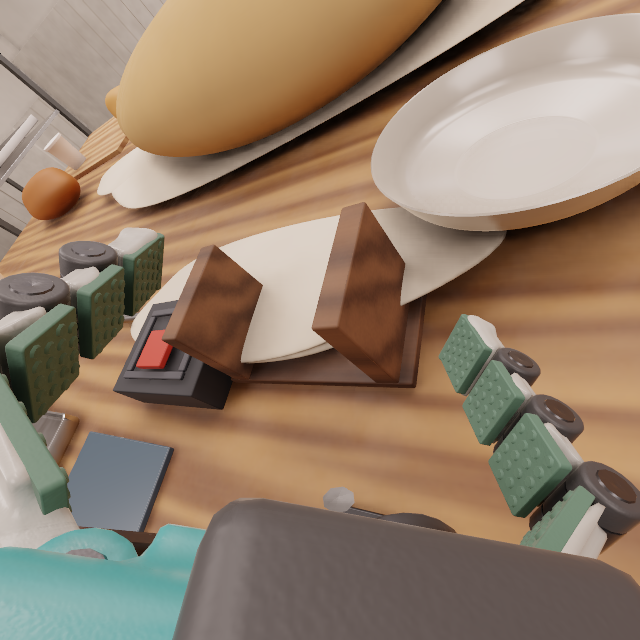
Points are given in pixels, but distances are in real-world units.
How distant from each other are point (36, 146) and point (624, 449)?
492.1 centimetres

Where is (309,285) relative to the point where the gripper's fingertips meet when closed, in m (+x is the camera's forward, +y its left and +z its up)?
(0.216, 0.008, 0.025)

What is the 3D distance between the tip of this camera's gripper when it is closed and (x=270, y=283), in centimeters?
25.8

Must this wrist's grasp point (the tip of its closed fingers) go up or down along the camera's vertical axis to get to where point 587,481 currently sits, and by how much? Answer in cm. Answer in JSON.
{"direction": "down", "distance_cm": 4.5}

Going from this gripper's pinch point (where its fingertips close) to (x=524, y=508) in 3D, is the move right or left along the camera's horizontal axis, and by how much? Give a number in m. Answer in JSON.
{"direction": "right", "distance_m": 0.056}

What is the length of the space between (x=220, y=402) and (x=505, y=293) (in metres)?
0.28

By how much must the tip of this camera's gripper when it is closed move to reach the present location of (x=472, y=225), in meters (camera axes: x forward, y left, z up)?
(0.118, -0.110, 0.059)

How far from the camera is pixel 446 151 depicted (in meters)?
0.37

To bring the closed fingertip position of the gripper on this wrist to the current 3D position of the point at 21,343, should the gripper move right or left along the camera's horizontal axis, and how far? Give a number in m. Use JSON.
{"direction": "left", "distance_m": 0.057}

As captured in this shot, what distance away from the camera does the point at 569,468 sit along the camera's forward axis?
0.299 ft

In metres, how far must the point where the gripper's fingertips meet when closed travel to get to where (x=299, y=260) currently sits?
0.25

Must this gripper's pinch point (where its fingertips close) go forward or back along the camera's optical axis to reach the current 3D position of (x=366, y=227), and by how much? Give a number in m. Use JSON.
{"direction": "forward", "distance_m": 0.113}

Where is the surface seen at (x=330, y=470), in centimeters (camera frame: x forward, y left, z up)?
(29.7, -0.8, -11.8)

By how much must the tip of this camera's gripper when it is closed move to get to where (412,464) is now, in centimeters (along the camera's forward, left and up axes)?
(11.6, -6.7, -10.9)

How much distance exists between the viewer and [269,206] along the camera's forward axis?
0.55 metres

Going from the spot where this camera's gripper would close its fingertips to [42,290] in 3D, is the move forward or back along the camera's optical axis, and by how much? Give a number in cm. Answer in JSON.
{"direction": "back", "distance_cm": 6.1}

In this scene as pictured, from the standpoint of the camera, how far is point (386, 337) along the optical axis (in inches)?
10.87

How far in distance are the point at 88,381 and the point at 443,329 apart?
1.803ft

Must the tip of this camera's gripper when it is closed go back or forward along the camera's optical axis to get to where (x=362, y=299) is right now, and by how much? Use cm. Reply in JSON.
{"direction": "forward", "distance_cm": 10.1}

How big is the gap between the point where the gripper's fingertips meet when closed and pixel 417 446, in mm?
170
